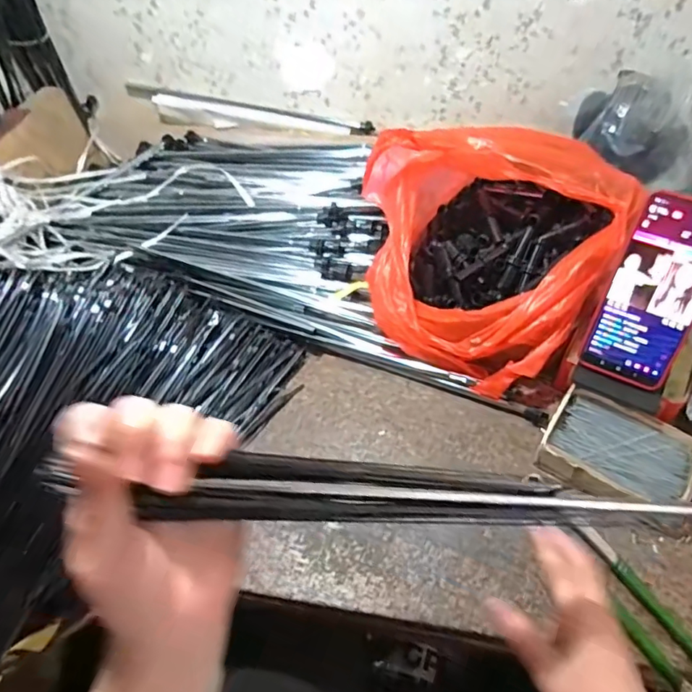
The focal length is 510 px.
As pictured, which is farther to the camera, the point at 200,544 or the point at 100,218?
the point at 100,218

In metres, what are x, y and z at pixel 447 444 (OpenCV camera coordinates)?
(0.105, 0.101, 0.510)

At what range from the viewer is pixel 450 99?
2.410 ft

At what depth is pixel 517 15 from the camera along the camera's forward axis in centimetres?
63.6

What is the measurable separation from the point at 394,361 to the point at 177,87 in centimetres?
57.1

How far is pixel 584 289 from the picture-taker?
0.481m

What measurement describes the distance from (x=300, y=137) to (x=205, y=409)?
494mm

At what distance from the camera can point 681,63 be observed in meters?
0.624

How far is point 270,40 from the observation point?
2.402 ft

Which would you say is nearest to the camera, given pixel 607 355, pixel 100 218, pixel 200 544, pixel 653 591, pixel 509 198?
pixel 200 544

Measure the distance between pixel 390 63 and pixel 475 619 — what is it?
2.273ft

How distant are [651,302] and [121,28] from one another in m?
0.792

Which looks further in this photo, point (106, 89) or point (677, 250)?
point (106, 89)

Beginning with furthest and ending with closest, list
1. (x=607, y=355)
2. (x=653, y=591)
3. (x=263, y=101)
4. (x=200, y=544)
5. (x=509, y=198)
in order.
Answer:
(x=263, y=101)
(x=509, y=198)
(x=607, y=355)
(x=653, y=591)
(x=200, y=544)

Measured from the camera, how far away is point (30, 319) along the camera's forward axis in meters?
0.565

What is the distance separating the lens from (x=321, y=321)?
61.7 centimetres

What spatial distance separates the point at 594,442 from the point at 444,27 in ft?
1.810

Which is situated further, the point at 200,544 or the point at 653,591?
the point at 653,591

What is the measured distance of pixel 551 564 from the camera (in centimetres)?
34.0

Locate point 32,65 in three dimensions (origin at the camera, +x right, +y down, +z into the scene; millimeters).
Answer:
(-443, -398, 791)

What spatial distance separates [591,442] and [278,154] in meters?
0.620

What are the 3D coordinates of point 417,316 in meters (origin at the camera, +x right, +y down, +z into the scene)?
(0.076, -0.029, 0.528)

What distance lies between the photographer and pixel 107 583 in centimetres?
21.8
